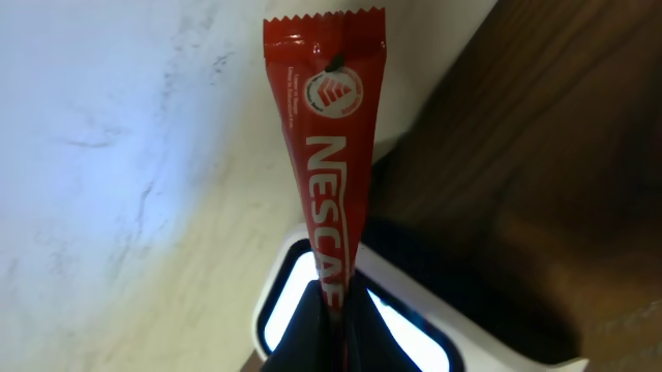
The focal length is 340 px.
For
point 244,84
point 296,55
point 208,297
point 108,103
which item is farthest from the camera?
point 208,297

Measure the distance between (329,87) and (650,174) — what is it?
148mm

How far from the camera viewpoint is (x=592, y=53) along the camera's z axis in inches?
5.97

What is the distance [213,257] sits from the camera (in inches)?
7.56

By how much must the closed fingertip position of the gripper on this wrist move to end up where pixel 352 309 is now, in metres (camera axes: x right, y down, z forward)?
(0.005, -0.008, -0.022)

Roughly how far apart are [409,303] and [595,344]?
0.296 ft

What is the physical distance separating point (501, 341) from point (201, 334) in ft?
0.679

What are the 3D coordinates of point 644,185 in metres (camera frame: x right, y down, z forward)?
(0.129, 0.000, 0.136)

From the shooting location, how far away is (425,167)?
0.209 metres

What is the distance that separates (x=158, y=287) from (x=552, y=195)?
0.209m

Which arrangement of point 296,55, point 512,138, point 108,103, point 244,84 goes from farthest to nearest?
point 512,138, point 244,84, point 108,103, point 296,55

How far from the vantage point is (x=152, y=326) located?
206 mm

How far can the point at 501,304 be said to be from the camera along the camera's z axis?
0.555 ft

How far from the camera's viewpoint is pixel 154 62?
10.8 cm

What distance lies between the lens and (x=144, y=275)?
6.79 inches

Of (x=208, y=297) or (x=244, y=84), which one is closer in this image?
(x=244, y=84)

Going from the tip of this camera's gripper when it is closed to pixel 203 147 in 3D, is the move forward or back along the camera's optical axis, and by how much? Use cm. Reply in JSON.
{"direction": "forward", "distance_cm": 4.4}

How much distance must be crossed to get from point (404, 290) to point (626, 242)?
9.7cm

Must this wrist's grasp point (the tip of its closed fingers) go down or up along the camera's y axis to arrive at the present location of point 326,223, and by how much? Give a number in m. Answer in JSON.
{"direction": "up", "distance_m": 0.026}

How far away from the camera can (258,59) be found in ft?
0.413

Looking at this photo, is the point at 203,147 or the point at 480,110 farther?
the point at 480,110

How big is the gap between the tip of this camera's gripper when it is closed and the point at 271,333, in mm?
82

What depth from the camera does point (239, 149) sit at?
150mm

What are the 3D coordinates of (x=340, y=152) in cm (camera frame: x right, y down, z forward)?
(0.3, -0.7, 7.1)

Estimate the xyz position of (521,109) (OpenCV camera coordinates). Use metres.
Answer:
(0.100, -0.039, 0.172)

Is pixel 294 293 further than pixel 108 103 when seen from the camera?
Yes

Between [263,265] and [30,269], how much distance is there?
120 mm
